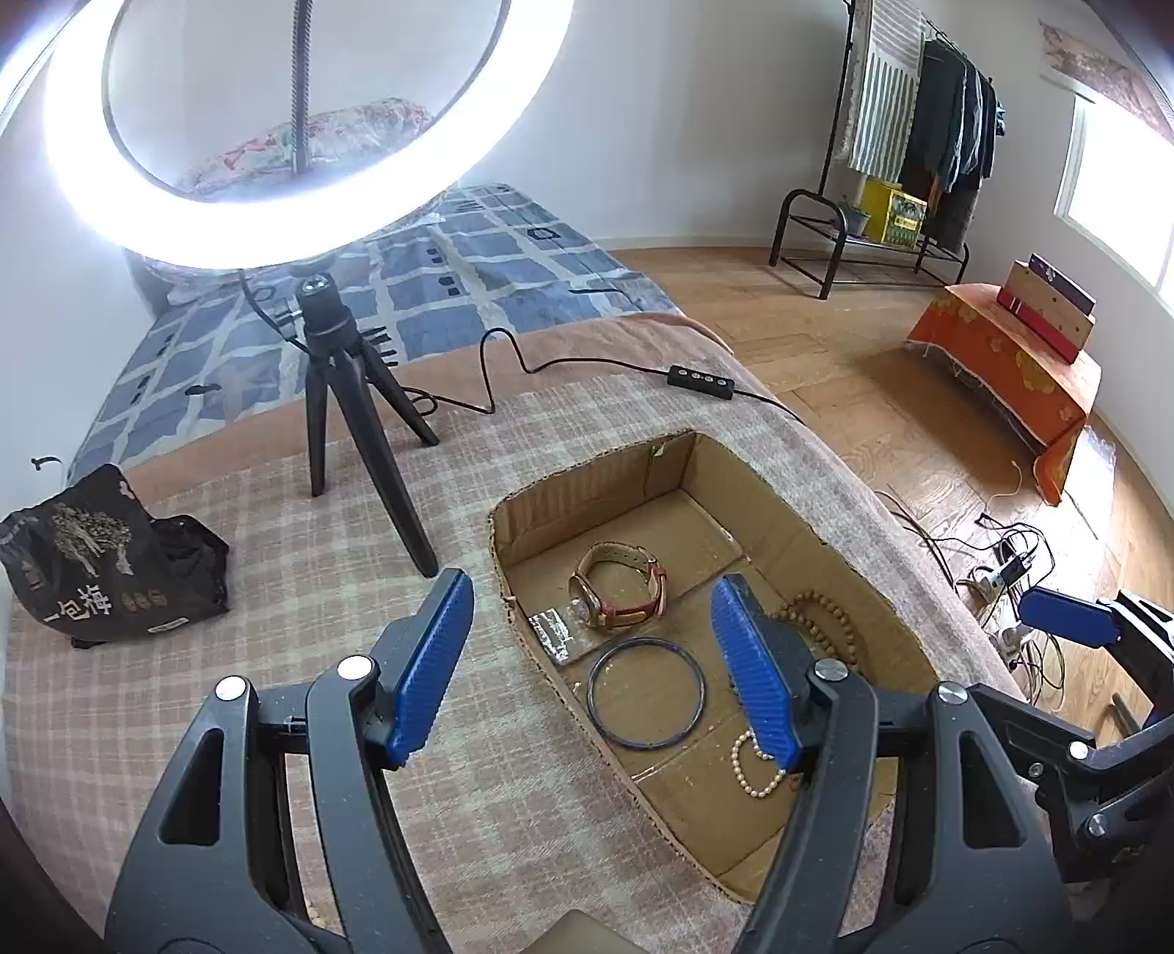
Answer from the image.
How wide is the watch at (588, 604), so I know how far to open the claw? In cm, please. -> approximately 5.9 centimeters
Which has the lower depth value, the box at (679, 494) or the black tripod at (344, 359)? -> the black tripod
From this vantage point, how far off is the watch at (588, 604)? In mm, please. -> approximately 251 millimeters
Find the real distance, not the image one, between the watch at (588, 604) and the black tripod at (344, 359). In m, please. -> approximately 0.200 meters
